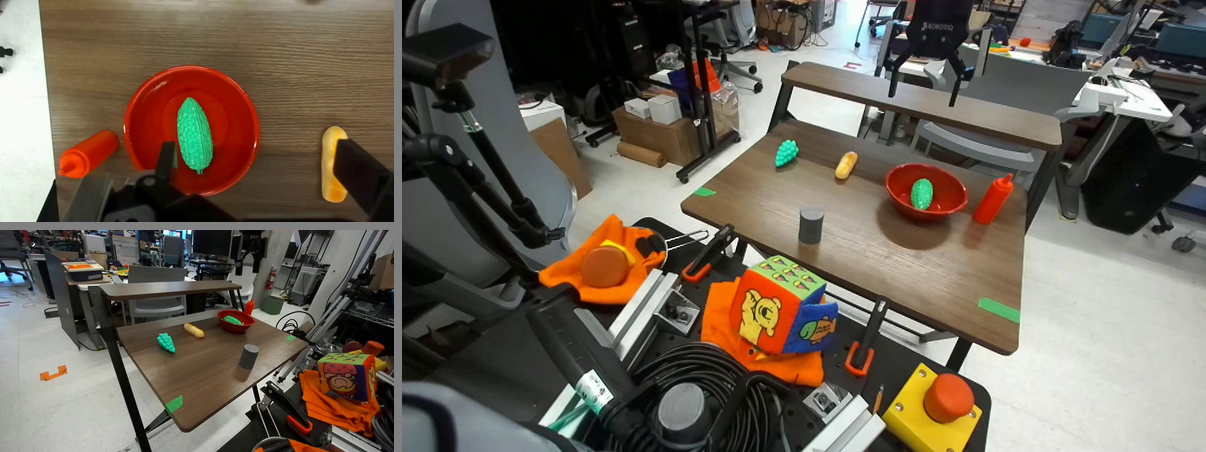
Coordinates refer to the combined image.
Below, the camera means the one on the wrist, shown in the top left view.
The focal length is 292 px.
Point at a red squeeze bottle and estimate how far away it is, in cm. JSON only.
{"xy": [95, 149], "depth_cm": 34.4}
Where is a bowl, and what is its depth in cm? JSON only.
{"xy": [237, 126], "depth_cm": 37.0}
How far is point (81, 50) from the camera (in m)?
0.39
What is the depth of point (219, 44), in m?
0.37
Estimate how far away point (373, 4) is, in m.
0.34
